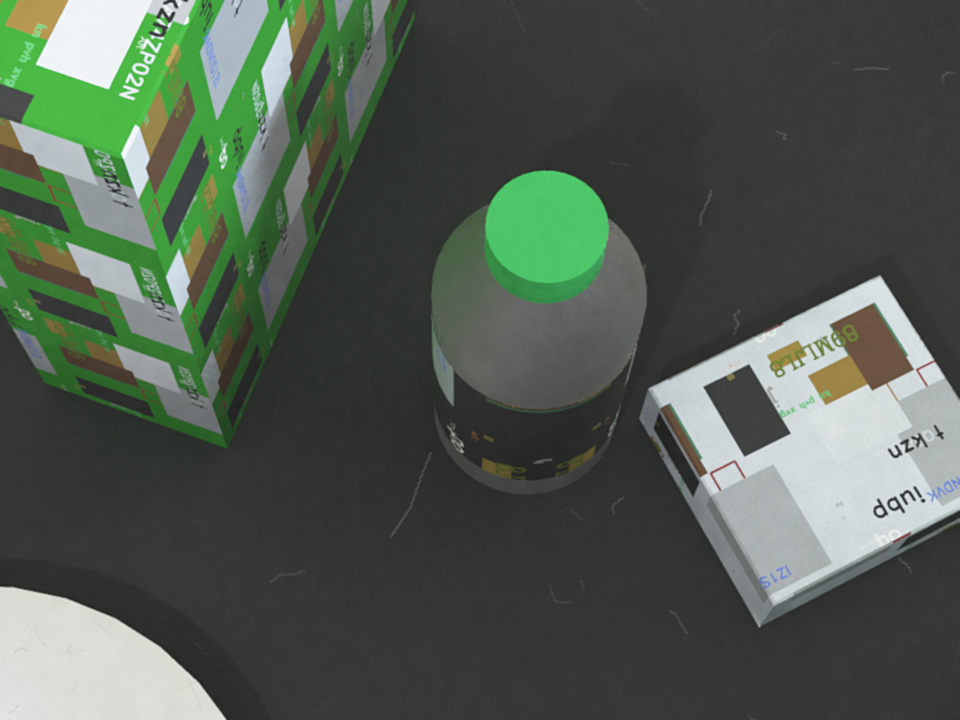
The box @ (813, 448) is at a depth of 55 centimetres.
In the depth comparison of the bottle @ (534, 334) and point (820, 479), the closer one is the bottle @ (534, 334).
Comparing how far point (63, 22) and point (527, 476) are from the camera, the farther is point (527, 476).
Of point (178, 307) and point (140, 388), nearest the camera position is point (178, 307).
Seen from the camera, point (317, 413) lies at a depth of 58 centimetres.
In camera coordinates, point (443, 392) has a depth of 53 centimetres.
